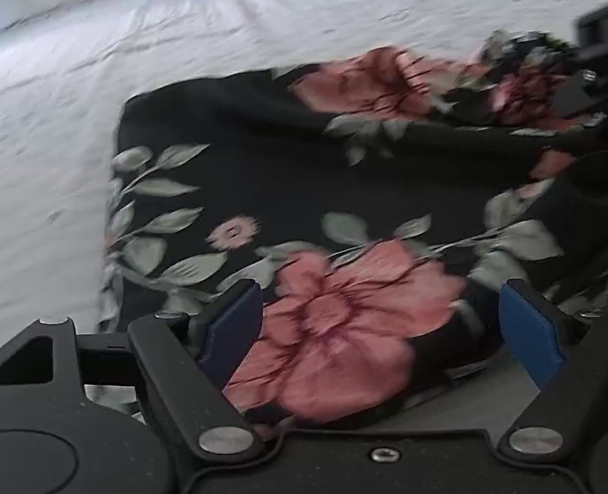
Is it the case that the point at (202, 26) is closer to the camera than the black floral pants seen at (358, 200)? no
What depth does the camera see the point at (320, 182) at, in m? 0.282 metres
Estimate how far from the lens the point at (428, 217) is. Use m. 0.245 metres
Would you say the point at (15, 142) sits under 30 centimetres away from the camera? no
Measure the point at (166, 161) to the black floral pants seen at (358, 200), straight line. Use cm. 12.5 centimetres
